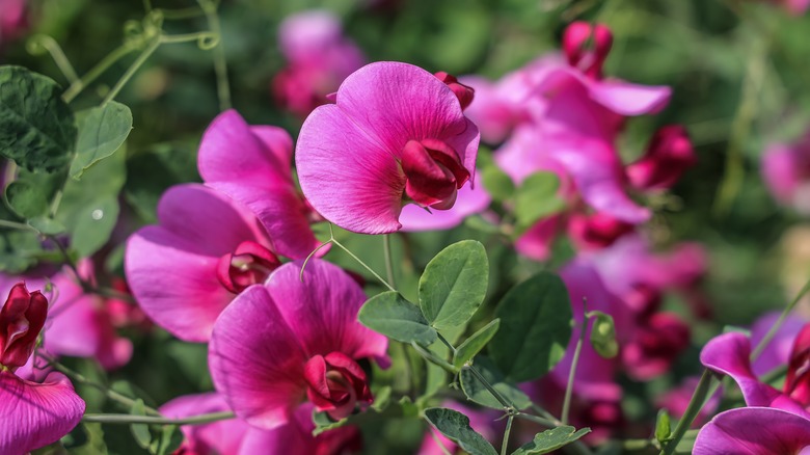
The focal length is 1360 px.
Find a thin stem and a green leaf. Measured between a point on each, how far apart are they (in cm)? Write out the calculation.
Thin stem: pixel (157, 419), depth: about 24.1 cm
Green leaf: pixel (92, 205), depth: about 28.8 cm
Gap in the image plane: about 4.5 cm
Depth gap = 28.8 - 24.1 = 4.7 cm
Straight-line distance = sqrt(gap in the image plane^2 + depth gap^2) = sqrt(4.5^2 + 4.7^2) = 6.5 cm
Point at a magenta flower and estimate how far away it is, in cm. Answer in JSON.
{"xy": [386, 148], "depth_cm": 23.2}
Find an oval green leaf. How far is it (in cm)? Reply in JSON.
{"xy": [532, 327], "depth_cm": 25.9}
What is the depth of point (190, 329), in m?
0.25
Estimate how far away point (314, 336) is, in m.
0.24
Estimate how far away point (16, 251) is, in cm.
27.0
